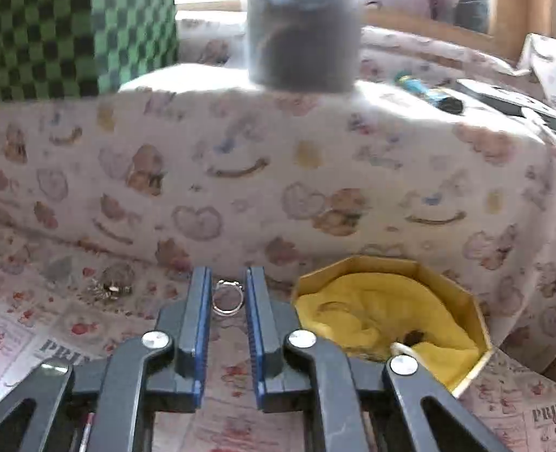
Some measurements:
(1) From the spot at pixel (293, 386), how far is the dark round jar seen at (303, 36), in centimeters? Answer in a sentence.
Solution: From the spot at pixel (293, 386) to the dark round jar seen at (303, 36) it is 17.4 cm.
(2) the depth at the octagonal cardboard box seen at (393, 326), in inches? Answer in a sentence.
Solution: Seen from the camera, the octagonal cardboard box seen at (393, 326) lies at a depth of 7.8 in.
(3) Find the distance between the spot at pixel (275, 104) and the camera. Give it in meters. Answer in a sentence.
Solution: The spot at pixel (275, 104) appears at a camera distance of 0.173 m.
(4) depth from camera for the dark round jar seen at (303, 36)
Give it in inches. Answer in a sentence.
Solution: In camera coordinates, the dark round jar seen at (303, 36) has a depth of 6.6 in.
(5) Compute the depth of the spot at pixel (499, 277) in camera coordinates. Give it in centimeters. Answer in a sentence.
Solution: The camera sees the spot at pixel (499, 277) at a depth of 21.9 cm.
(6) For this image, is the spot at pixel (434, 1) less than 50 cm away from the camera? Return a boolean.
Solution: True
